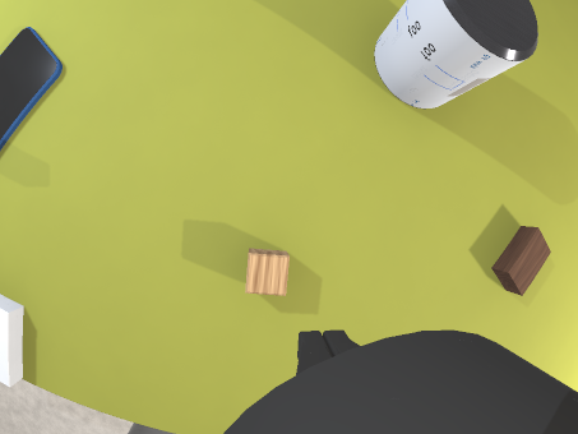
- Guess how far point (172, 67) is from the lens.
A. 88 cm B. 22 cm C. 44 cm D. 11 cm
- B
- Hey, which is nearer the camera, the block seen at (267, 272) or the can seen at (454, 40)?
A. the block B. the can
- B
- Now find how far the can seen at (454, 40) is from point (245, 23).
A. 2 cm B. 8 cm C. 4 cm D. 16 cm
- D
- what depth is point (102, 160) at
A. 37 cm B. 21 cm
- B
